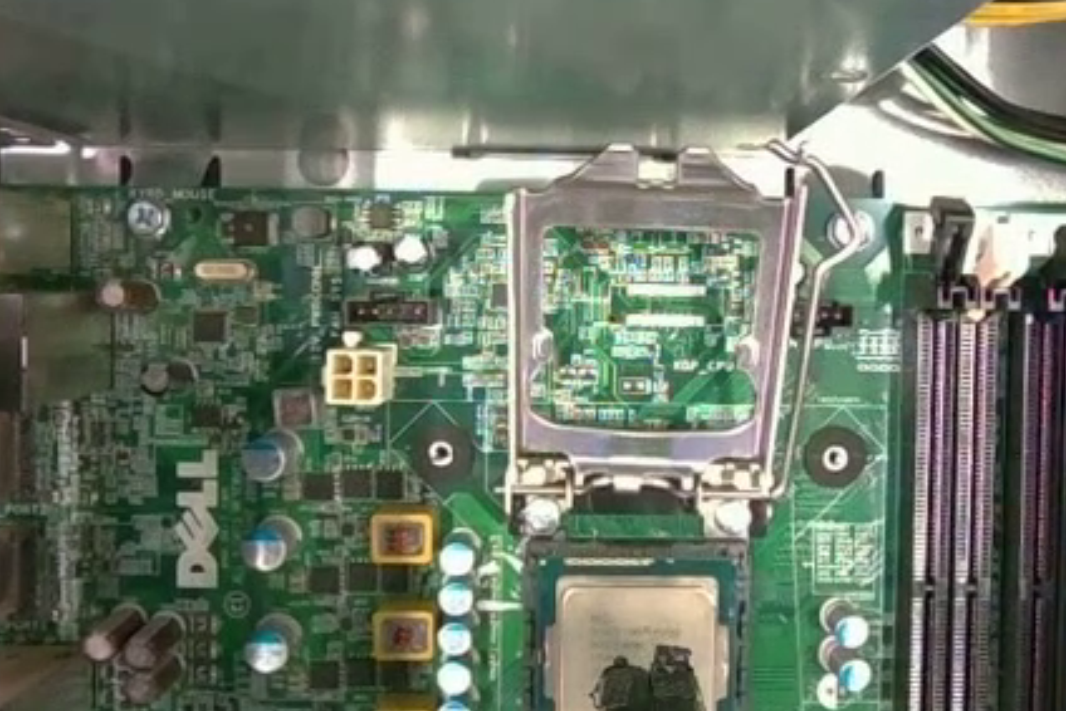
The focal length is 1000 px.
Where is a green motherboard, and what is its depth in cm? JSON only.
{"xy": [217, 453], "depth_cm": 18.9}
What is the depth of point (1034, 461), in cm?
18.6
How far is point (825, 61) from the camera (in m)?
0.116
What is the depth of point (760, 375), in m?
0.175
